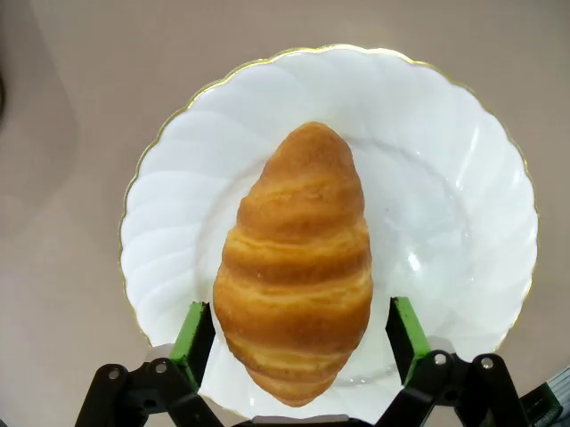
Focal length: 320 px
Can you estimate how far the bread at pixel (294, 258) is from the white plate at pixel (463, 178)? (in cm)
Answer:
About 8.6 cm.
the white plate at pixel (463, 178) further than 20 cm from cam
Yes or no?
Answer:
No.
What distance separates pixel (493, 49) from pixel (493, 216)? (in cm)
Answer:
About 8.3 cm.
How far is the bread at pixel (294, 258) from me, looking through this camera? (in cm)
Answer:
About 11.4 cm.
Could you estimate how much farther pixel (14, 149) is from the camera than pixel (167, 388)? (in cm)
Answer:
About 5.7 cm.
Of pixel (61, 230) and pixel (493, 216), which lies nearer to the camera?
Answer:
Pixel (493, 216).
What is the range offset of pixel (21, 358) behind pixel (493, 49)? (in cm)
Answer:
About 10.1 cm.
